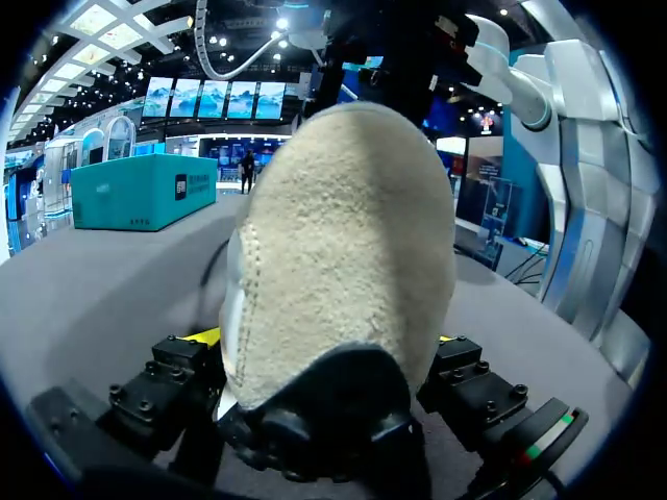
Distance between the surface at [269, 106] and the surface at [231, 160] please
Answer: Estimated: 5.3 feet.
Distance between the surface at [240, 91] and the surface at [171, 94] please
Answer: Estimated: 6.7 feet.
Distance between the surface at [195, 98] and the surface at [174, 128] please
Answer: Estimated: 3.1 feet.
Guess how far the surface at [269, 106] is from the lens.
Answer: 14.4 feet.
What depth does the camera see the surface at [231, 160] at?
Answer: About 15.3 feet from the camera.
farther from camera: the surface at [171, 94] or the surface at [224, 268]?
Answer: The farther one is the surface at [171, 94].
